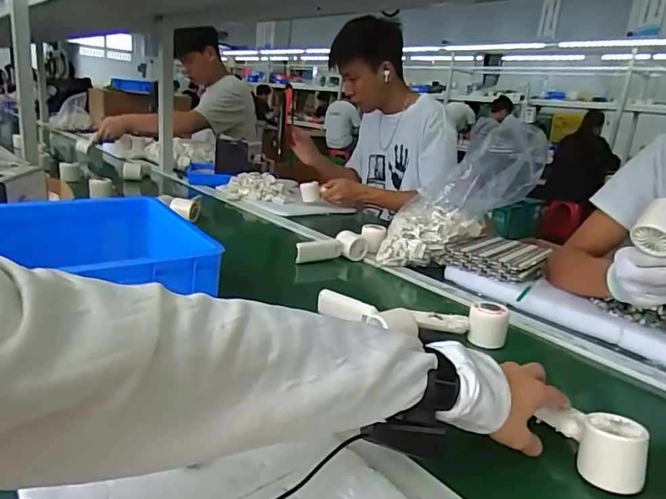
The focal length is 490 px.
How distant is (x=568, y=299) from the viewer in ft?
2.791

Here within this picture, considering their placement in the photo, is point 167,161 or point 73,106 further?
point 73,106

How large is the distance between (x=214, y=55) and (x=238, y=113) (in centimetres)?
26.8

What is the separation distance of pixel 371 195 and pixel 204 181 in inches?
22.17

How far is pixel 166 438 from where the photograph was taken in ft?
0.981

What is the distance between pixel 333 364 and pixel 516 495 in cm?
32.2

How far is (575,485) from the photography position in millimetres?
501

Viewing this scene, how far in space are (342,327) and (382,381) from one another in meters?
0.050

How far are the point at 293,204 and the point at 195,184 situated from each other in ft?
1.192

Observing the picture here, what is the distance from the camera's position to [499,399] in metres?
0.418

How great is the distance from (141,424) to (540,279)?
31.88 inches

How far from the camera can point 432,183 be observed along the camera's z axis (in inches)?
57.17

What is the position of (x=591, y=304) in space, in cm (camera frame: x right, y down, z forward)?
(43.7, 9.3, 82.4)

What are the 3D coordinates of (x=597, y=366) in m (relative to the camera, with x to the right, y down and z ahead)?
(0.398, 0.175, 0.730)

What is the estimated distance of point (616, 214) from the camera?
0.955 metres

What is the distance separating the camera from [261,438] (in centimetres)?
33.1

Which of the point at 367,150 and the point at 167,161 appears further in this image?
the point at 167,161

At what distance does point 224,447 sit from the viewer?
32.1 cm

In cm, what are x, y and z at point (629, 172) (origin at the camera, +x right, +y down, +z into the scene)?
(57.0, -14.9, 93.3)

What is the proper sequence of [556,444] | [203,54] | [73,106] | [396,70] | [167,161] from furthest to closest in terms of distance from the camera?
[73,106] > [203,54] > [167,161] > [396,70] > [556,444]

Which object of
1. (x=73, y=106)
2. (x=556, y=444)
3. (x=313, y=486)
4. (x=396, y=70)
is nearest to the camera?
(x=313, y=486)

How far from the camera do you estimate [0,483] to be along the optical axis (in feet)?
0.919

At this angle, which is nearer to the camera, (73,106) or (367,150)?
(367,150)
